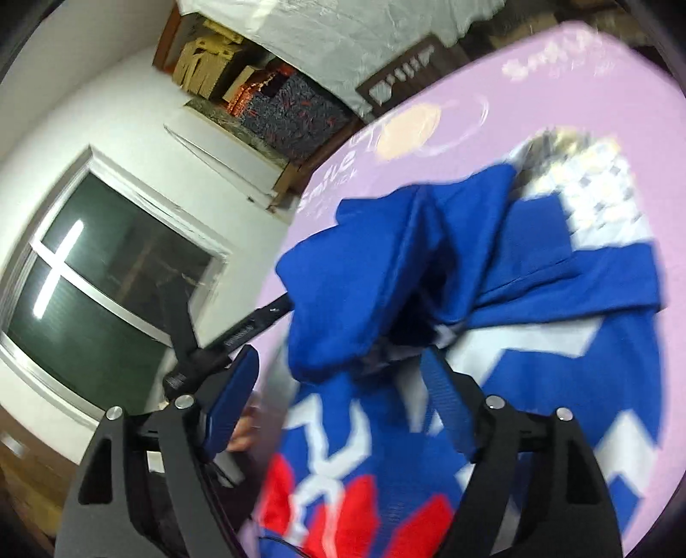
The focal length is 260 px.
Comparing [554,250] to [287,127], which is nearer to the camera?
[554,250]

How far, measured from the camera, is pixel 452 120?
344 millimetres

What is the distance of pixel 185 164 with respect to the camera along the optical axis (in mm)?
1155

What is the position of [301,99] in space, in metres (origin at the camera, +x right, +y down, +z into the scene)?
(-0.199, -0.956, 1.136)

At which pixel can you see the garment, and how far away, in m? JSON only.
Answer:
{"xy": [535, 365], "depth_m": 0.125}

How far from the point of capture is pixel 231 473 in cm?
19.7

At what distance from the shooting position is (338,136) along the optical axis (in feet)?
4.05

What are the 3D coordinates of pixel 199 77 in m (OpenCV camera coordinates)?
(-0.816, -1.192, 1.019)

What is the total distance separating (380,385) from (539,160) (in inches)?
10.05

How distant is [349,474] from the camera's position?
0.570 feet

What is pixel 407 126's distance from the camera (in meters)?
0.44

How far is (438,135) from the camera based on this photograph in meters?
0.36

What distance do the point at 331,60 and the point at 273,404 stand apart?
114.7 cm

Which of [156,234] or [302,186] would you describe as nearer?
[156,234]

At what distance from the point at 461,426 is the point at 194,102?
1.82 metres

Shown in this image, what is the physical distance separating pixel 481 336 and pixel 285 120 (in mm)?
1514

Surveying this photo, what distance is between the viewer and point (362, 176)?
0.49 m
